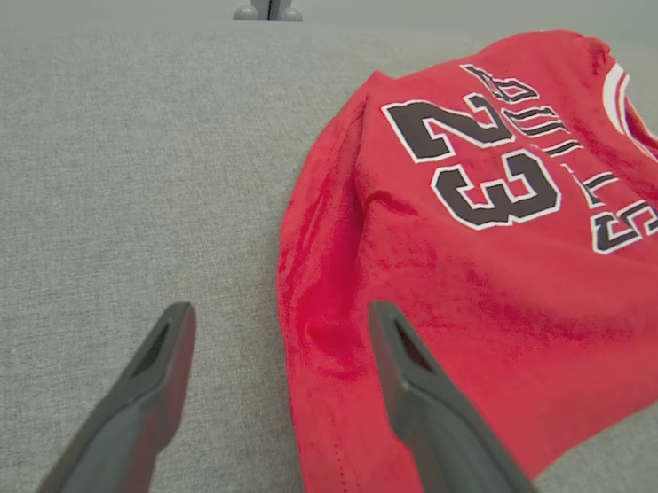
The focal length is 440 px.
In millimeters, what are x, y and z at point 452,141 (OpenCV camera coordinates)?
(71, -60, 263)

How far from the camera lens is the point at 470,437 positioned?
6.8 cm

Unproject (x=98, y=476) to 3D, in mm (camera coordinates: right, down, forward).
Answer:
(-36, 36, 62)

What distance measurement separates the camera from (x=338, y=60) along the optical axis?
14.31 inches

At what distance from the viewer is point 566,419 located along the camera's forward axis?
18.5 centimetres

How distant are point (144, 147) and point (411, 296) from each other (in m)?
0.17

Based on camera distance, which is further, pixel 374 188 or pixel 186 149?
pixel 186 149

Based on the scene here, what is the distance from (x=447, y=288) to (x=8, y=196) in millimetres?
216

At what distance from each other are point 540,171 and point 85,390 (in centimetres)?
26.4

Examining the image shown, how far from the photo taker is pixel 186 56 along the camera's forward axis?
0.33 m

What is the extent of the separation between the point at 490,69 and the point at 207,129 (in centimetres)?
21.2

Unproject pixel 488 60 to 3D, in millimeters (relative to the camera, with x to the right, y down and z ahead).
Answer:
(117, -137, 341)

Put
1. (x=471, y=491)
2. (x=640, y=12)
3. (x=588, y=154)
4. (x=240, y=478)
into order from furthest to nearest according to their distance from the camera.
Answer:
(x=640, y=12) → (x=588, y=154) → (x=240, y=478) → (x=471, y=491)

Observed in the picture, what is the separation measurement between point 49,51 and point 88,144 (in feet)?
0.39

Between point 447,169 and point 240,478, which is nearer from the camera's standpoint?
point 240,478

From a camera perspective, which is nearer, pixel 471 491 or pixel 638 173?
pixel 471 491

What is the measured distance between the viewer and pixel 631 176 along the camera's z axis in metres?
0.30

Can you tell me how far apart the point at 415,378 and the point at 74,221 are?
0.19 m

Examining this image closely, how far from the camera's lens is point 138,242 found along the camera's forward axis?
7.98 inches

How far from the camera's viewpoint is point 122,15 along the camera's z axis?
0.64 metres

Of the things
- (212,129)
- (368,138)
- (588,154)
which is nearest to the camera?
(368,138)

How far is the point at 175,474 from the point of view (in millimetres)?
149

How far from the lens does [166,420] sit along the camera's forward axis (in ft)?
0.27
